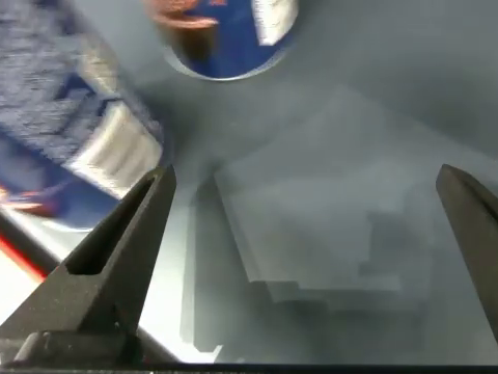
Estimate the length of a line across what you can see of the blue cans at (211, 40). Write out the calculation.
Physical size ~ 5.6 cm
Edges: (164, 40), (287, 40)
Size in the image = 287 - 164 = 123 px
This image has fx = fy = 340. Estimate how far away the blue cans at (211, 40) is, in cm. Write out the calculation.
Depth = focal length * physical size / size in the image = 340 * 5.6 / 123 = 15.5 cm
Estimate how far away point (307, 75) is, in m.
0.168
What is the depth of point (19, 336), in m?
0.062
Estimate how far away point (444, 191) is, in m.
0.116
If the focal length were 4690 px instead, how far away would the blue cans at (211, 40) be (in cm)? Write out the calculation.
Depth = focal length * physical size / size in the image = 4690 * 5.6 / 123 = 213.5 cm
